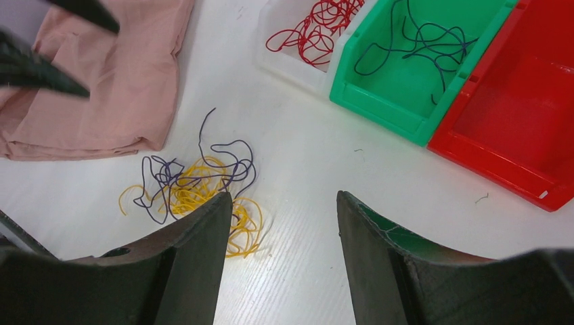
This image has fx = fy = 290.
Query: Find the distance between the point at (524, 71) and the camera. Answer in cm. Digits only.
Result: 32.7
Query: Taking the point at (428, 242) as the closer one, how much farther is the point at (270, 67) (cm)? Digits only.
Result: 29.7
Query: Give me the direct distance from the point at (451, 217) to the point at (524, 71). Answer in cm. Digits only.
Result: 18.9
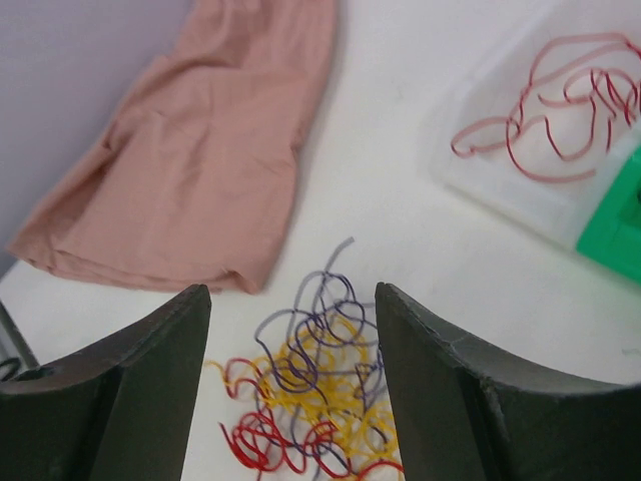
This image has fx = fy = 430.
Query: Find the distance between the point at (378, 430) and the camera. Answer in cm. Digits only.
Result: 29.8
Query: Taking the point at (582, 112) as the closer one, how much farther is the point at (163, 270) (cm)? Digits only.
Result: 7.0
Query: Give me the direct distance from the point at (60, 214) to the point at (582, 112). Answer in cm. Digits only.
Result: 56.0
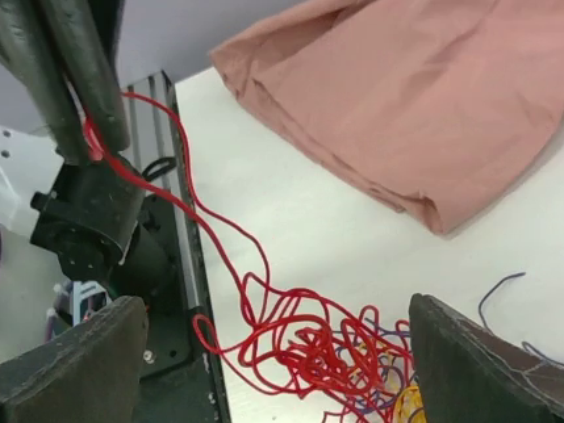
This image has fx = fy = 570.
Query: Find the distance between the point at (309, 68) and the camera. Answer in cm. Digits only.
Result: 60.9
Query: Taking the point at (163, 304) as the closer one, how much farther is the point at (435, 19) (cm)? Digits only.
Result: 7.6
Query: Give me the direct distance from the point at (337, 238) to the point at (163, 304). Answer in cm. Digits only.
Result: 16.2
